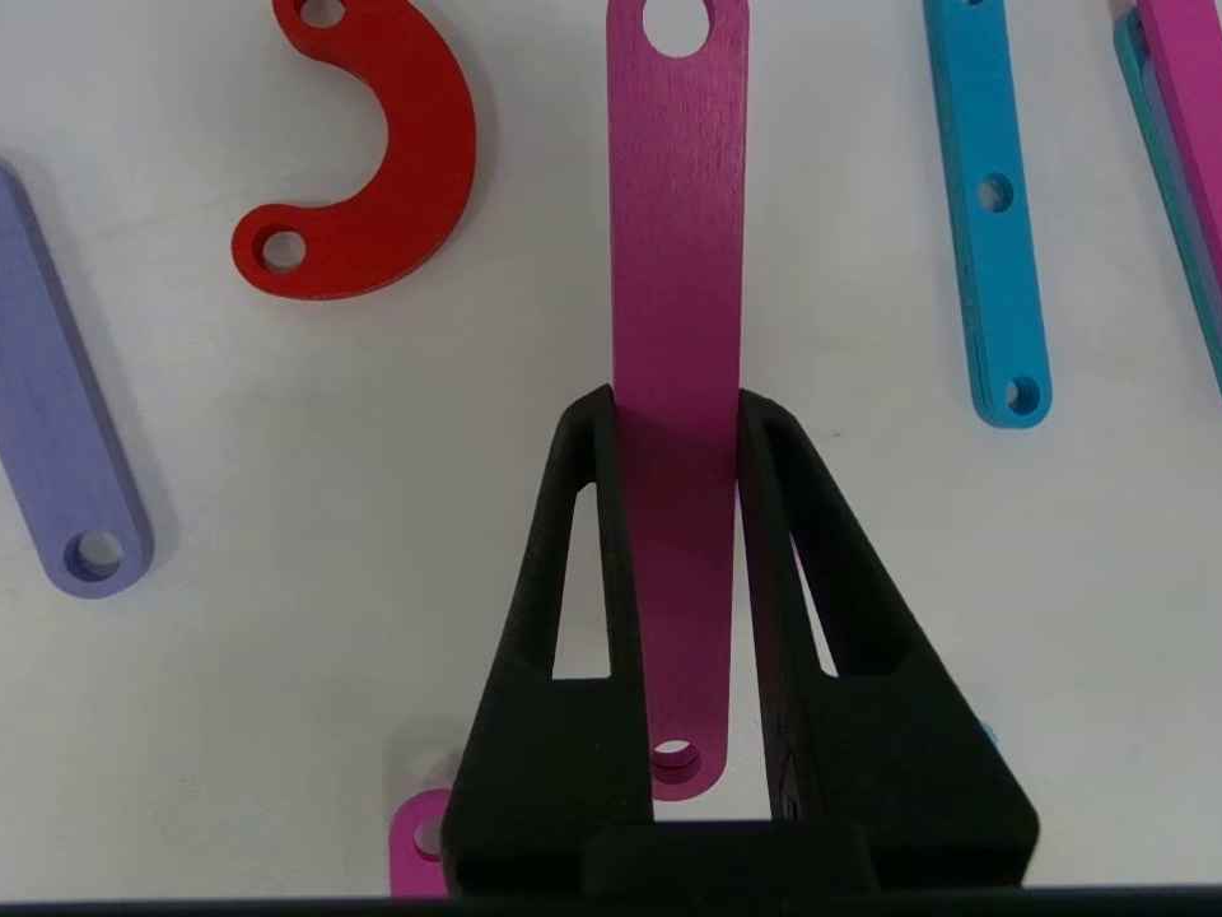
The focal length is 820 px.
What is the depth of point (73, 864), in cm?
16.2
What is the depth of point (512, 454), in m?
0.18
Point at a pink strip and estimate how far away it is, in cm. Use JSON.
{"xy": [679, 229], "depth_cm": 11.2}
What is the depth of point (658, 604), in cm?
12.8
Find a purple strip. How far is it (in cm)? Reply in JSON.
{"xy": [23, 368], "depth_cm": 15.4}
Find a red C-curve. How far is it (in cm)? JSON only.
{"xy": [430, 150], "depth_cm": 17.0}
